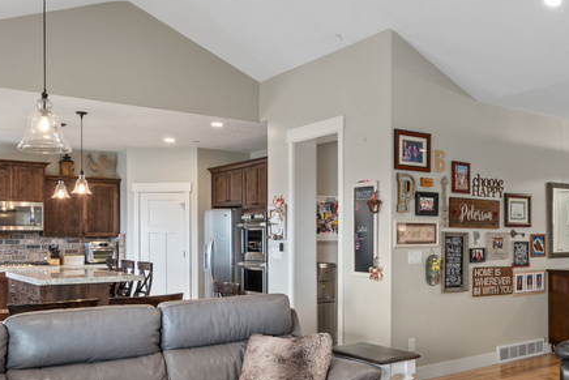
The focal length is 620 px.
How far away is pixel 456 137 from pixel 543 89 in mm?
907

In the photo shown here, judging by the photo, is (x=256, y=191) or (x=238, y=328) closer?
(x=238, y=328)

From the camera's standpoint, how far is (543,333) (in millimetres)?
6096

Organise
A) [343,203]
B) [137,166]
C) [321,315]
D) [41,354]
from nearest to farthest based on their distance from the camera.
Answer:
1. [41,354]
2. [343,203]
3. [321,315]
4. [137,166]

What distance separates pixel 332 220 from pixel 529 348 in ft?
7.94

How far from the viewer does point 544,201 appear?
6.27 metres

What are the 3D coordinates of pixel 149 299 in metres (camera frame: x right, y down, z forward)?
(-0.87, 0.75, 4.45)

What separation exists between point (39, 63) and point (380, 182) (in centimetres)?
330

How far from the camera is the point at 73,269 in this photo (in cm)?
760

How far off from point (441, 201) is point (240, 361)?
8.78ft

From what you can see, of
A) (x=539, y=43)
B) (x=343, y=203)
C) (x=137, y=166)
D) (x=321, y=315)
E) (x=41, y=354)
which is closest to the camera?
(x=41, y=354)

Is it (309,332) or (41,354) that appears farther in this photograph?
(309,332)

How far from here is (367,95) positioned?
5441 millimetres

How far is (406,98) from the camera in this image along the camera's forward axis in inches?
208

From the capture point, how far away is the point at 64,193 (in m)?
7.89

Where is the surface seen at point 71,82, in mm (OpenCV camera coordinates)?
(-1885, -970, 6395)

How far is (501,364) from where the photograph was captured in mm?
5653

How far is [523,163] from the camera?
6157 millimetres

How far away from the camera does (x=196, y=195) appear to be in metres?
9.58

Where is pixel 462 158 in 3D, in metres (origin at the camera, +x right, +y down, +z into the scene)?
(1.69, -0.30, 5.66)

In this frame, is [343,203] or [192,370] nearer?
[192,370]

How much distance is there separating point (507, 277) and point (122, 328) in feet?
12.8

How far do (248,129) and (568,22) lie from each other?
4328 millimetres
